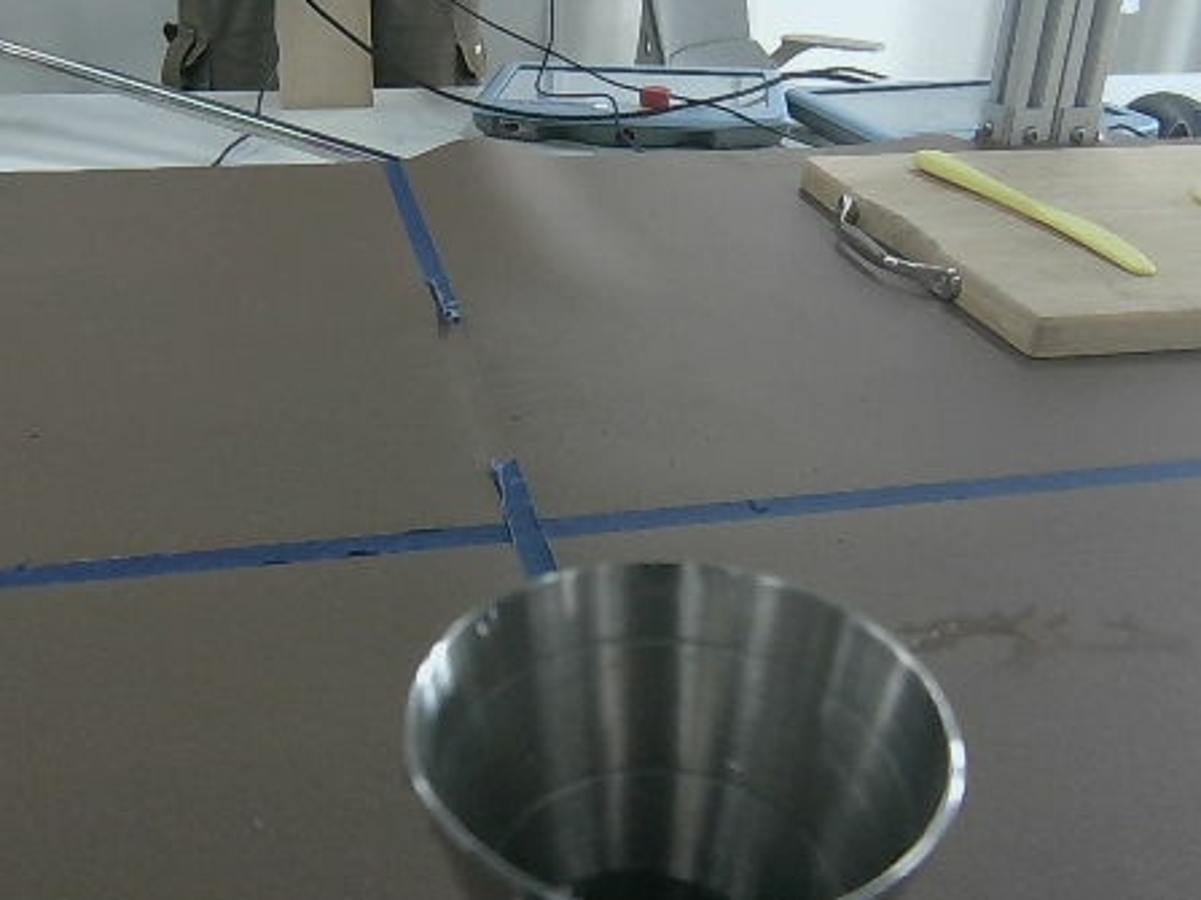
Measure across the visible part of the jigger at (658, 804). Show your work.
Real size ≈ 6.2 cm
Opposite edges: (423, 804), (960, 804)
Size in pixels = 960 - 423 = 537 px
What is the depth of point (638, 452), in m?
0.404
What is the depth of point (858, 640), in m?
0.170
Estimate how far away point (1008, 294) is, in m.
0.491
